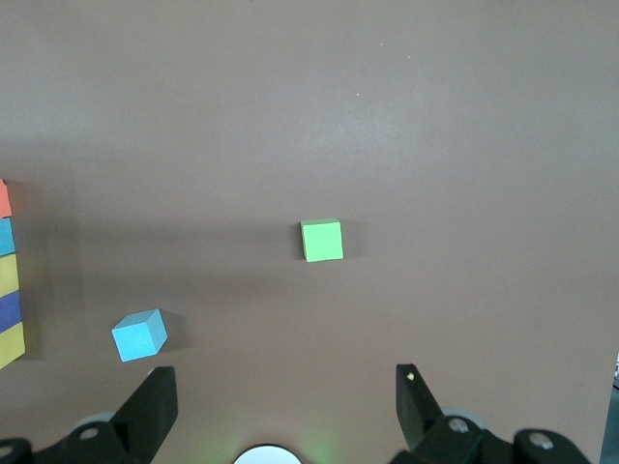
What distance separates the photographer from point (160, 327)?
649mm

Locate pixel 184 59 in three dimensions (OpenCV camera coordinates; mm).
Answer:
(-203, -277, 592)

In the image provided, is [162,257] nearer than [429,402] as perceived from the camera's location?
No

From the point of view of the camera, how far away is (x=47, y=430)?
2.269 feet

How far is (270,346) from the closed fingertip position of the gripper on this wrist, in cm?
54.2

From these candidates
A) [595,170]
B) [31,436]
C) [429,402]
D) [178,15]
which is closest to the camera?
[429,402]

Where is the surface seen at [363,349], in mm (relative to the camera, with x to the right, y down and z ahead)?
(95, 214, 690)

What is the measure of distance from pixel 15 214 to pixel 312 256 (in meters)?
0.505

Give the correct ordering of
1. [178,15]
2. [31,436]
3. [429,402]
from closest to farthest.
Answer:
[429,402]
[178,15]
[31,436]

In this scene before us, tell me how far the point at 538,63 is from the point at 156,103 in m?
0.631

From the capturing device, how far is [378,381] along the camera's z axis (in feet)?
2.306

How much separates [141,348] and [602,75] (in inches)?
34.96

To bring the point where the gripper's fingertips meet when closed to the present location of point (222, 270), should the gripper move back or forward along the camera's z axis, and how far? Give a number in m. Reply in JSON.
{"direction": "forward", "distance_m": 0.490}

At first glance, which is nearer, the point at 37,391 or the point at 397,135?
the point at 397,135

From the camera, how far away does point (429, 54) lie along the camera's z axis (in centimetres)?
60.5

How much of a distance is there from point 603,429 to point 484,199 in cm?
53.8

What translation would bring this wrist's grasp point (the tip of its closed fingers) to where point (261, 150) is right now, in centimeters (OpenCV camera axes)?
(-7.3, -19.8, 45.8)

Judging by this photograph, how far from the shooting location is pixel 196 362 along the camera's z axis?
68.2cm

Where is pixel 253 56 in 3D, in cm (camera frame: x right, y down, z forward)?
(-9.3, -28.3, 59.5)

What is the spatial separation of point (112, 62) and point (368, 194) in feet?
1.519

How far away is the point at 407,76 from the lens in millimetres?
610

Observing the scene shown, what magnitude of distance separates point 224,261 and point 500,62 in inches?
22.45

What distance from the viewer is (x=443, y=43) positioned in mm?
603

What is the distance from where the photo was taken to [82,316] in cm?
65.8

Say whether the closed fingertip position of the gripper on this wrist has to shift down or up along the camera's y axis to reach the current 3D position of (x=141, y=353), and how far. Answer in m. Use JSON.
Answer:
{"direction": "down", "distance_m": 0.136}

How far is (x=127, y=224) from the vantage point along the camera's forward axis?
63.4cm

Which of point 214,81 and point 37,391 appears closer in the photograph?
point 214,81
